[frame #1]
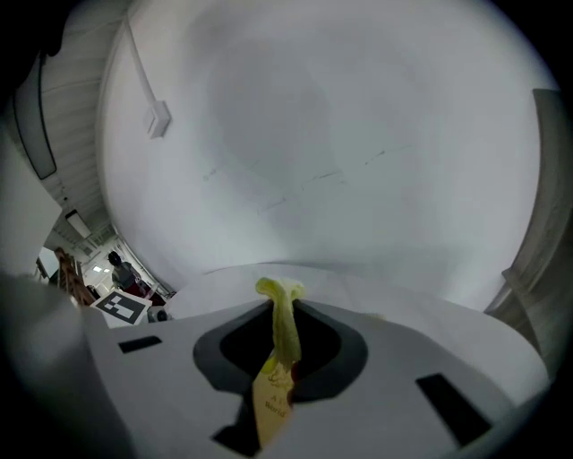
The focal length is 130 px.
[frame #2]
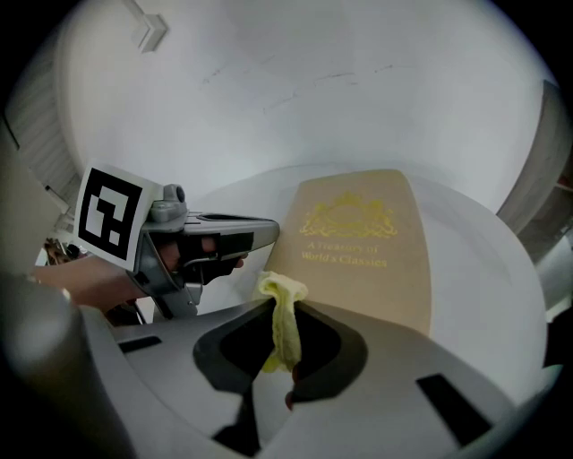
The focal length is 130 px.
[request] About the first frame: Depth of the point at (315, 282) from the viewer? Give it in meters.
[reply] 0.272
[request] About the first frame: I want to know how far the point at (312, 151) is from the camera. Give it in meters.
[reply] 0.223
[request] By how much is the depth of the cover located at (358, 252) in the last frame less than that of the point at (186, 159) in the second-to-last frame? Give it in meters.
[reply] 0.198
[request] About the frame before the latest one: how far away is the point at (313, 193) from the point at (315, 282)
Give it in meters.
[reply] 0.187
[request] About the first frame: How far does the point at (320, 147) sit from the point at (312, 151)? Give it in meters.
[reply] 0.014
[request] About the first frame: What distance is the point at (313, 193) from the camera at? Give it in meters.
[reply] 0.268
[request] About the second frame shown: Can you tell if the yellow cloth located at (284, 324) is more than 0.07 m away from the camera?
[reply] yes
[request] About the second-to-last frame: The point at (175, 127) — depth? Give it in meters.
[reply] 0.261
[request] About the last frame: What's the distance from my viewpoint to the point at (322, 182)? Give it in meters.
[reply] 0.191
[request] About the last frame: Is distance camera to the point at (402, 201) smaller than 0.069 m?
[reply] no
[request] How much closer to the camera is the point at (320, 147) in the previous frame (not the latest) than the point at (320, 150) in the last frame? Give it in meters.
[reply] 0.101
